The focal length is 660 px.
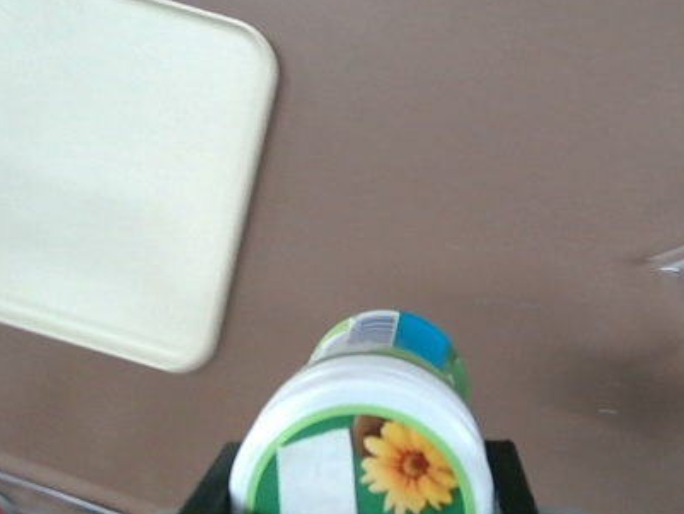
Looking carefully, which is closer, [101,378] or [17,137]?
[17,137]

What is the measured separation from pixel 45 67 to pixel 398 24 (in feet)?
0.853

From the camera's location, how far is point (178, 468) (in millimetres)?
556

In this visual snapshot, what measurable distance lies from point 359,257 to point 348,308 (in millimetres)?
41

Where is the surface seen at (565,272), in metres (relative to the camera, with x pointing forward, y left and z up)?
(0.473, -0.165, -0.011)

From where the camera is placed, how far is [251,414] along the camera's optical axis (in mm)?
536

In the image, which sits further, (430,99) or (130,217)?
(130,217)

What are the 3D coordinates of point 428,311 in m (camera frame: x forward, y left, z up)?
(0.495, -0.067, -0.041)

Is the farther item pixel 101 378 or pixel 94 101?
pixel 101 378

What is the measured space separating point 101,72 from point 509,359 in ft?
1.210

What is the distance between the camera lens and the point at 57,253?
0.529m

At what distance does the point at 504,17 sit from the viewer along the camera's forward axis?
0.441m

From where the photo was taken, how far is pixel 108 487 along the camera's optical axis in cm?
56.9

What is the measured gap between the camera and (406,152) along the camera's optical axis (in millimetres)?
472

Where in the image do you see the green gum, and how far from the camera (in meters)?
(365, 506), 0.131 meters

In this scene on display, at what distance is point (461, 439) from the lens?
0.420 ft

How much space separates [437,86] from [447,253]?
12.1 cm

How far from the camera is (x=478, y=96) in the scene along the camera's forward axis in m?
0.455
